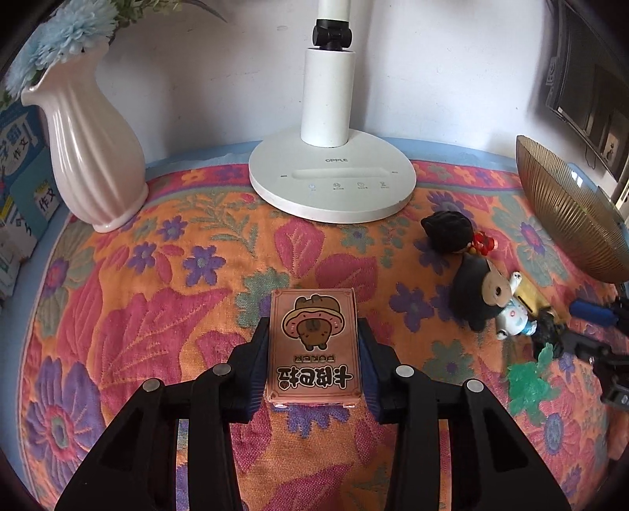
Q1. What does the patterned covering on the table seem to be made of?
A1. Woven fabric

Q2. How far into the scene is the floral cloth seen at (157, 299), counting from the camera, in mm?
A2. 127 millimetres

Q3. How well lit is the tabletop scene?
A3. Brightly and fairly evenly lit

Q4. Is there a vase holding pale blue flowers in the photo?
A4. Yes, a white vase on the left holds pale blue flowers.

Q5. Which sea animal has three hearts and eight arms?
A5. An octopus

